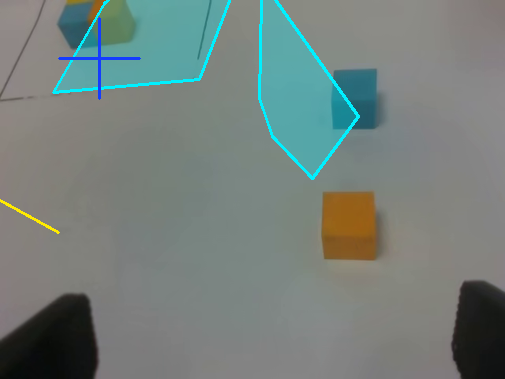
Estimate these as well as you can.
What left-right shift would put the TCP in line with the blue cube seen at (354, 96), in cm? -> right 9.1 cm
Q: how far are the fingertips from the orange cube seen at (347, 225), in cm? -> 25.0 cm
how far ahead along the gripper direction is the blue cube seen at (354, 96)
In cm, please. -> 33.6 cm
